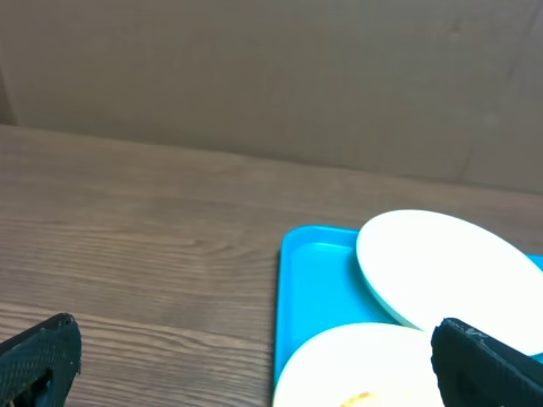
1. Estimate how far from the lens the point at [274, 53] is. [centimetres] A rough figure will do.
It's about 53 cm away.
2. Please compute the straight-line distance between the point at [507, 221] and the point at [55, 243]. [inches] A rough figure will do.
~23 in
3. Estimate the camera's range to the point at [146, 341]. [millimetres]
278 mm, roughly.
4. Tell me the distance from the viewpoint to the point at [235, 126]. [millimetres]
Approximately 600 mm.
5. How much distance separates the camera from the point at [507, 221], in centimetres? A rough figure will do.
Roughly 53 cm from the viewpoint.
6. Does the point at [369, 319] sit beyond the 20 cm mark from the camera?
yes
